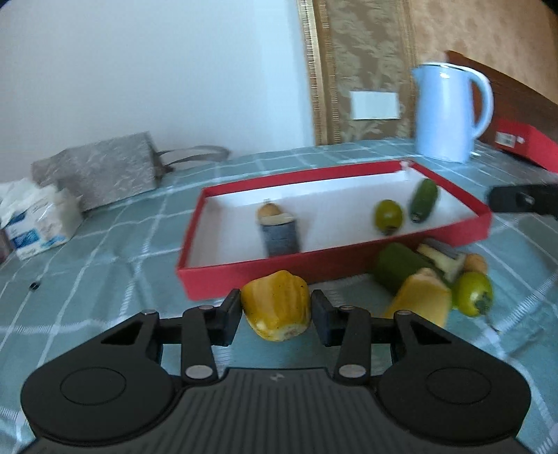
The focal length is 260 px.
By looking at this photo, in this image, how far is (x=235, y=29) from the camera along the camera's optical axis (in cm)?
59.1

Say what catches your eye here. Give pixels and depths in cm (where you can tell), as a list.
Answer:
- green checked cloth (105, 272): 24.8 cm
- small brown fruit (269, 210)
- round green fruit (388, 217): 24.6 cm
- red box (244, 276)
- cucumber (424, 200): 26.3 cm
- dark stump-like block (281, 238): 22.9 cm

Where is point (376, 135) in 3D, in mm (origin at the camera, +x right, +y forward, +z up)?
(317, 750, 309)

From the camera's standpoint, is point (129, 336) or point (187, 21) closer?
point (129, 336)

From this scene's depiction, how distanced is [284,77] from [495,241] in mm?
709

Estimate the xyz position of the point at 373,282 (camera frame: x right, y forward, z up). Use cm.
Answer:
(7.9, 20.1, -4.0)

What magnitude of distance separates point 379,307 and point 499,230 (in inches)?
8.55

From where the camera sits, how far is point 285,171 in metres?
0.47

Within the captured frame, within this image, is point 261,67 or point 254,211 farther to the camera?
point 261,67

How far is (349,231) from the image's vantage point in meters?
0.27

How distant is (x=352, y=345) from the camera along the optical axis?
0.07m

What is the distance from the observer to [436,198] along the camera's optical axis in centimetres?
27.6

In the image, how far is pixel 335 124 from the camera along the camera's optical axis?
27.48 inches

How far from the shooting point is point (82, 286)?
0.748ft

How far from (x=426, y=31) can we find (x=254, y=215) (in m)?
1.00

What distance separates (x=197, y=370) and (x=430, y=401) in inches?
2.33

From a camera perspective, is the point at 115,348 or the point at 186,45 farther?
the point at 186,45

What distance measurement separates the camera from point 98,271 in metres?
0.25
